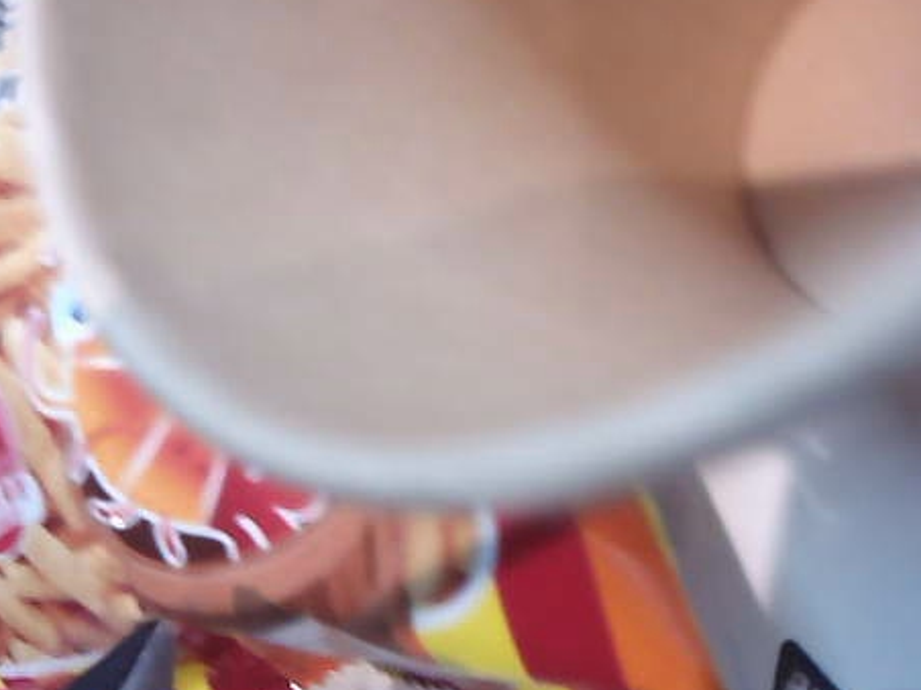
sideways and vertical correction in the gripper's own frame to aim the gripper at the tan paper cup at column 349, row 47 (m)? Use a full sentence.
The sideways and vertical offset from the gripper's axis to the tan paper cup at column 349, row 47 is 0.008 m left and 0.059 m up.
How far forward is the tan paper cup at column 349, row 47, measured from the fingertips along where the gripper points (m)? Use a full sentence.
Measured along the approach axis, the fingertips are short of the tan paper cup at column 349, row 47 by 0.012 m.
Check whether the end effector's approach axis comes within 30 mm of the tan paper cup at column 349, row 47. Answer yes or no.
No
